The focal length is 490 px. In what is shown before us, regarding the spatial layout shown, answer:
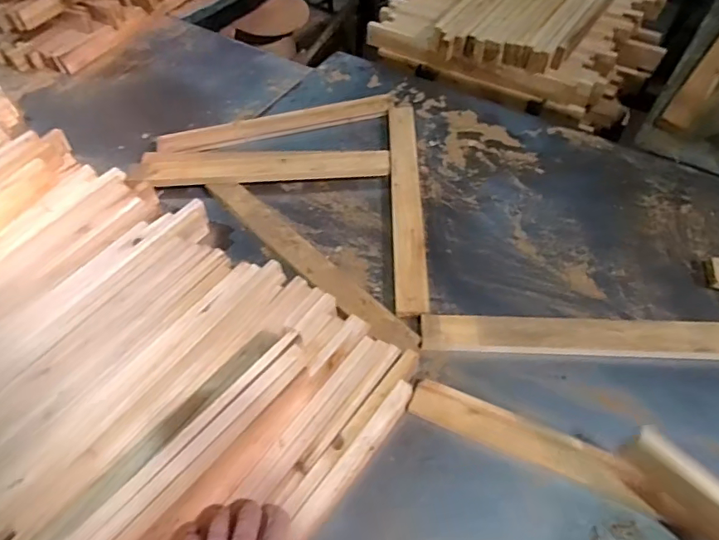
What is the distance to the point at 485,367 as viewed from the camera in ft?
2.339

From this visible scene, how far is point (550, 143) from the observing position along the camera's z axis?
103.5cm

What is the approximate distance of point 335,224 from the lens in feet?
2.941

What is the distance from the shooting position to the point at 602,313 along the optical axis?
78.1cm

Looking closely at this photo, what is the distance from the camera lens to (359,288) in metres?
0.779

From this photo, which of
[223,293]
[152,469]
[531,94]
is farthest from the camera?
[531,94]

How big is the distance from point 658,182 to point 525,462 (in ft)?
2.076

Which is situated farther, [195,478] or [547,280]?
[547,280]

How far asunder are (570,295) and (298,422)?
47.1cm

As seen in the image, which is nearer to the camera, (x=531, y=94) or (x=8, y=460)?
(x=8, y=460)

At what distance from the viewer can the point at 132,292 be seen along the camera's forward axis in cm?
74.7

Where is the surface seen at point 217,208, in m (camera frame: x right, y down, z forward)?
(-0.268, -0.115, 0.903)

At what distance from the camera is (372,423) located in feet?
2.020

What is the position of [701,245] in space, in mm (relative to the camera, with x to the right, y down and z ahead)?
(569, -42, 878)

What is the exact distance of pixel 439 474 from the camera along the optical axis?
611 millimetres

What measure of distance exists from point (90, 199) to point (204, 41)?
2.245 feet

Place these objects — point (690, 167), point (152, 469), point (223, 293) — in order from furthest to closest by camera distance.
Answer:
point (690, 167)
point (223, 293)
point (152, 469)

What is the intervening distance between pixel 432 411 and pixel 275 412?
20.7 centimetres

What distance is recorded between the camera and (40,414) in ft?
2.068

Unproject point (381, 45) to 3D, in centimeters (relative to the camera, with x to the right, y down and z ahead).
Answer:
(5.1, -57.0, 125.4)

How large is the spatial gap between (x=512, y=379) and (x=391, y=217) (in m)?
0.344

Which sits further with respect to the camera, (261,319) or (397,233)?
(397,233)

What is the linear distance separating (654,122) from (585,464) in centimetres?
76.7
